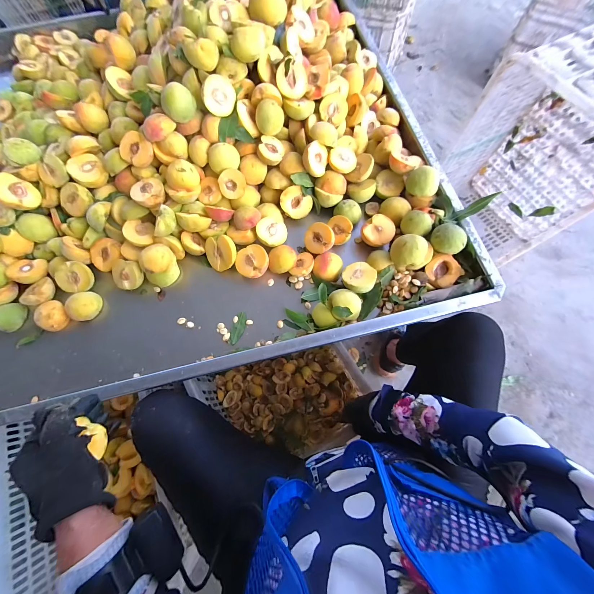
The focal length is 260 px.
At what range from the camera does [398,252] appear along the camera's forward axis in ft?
1.547

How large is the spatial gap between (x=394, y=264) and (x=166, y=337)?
455mm

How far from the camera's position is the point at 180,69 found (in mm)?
484

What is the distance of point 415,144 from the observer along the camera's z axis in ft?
1.853

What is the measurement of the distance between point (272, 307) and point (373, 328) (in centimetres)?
19.4

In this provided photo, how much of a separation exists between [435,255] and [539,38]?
4.263ft

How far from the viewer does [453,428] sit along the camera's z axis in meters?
0.348

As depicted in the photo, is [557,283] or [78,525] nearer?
[78,525]

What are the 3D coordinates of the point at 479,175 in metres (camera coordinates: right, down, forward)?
(0.697, -0.464, 0.980)

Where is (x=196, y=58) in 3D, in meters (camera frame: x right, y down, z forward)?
(-0.174, -0.414, 0.446)

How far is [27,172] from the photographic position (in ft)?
1.646

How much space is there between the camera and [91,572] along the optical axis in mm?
253

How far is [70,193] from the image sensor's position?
1.678 ft

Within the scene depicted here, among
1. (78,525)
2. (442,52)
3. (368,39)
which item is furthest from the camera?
(442,52)

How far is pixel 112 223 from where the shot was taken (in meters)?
0.530

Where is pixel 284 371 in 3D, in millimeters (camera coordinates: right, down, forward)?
(-33, 193, 665)

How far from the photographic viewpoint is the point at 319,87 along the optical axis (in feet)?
1.618

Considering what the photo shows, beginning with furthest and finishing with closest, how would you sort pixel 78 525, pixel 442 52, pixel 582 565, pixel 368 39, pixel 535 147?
pixel 442 52 > pixel 535 147 > pixel 368 39 > pixel 78 525 > pixel 582 565

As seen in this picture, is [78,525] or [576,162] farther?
[576,162]

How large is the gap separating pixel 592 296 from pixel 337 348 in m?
1.004

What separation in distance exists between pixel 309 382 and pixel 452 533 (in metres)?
0.441

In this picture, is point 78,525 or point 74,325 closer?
point 78,525

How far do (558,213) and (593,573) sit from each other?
1.020m
